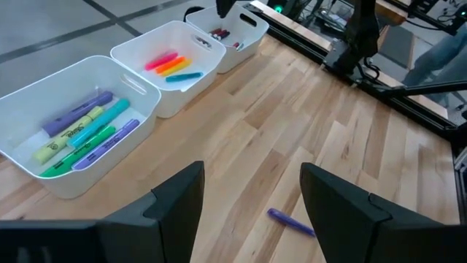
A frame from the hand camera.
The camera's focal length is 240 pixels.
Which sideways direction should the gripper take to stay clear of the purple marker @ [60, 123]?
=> right
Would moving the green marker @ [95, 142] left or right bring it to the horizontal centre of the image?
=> right
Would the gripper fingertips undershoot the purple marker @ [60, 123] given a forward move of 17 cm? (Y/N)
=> Y
